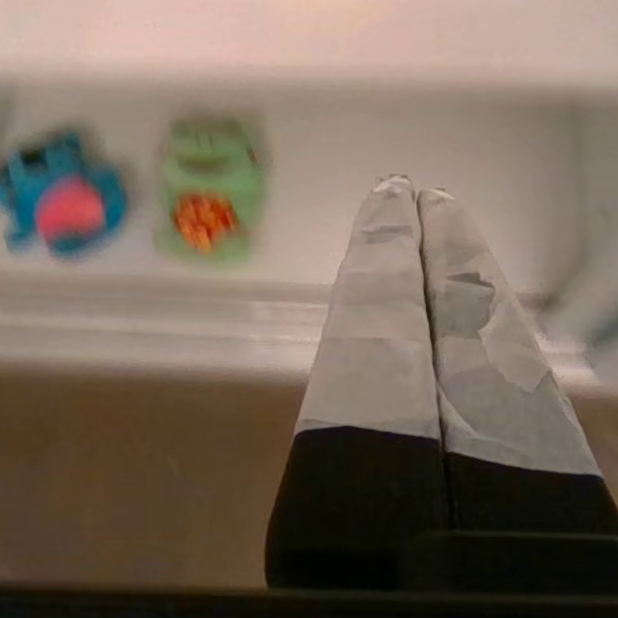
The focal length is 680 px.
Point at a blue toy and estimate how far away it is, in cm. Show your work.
Position in the image: (59, 191)
Opposite edges: (34, 141), (80, 252)
Apparent size = √((80 - 34)² + (252 - 141)²) = 120 px
Physical size ≈ 14.8 cm
Distance from the camera = focal length × physical size / apparent size = 680 × 14.8 / 120 = 83.9 cm
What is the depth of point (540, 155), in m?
0.854
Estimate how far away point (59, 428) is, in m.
0.834
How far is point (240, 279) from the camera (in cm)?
81.3
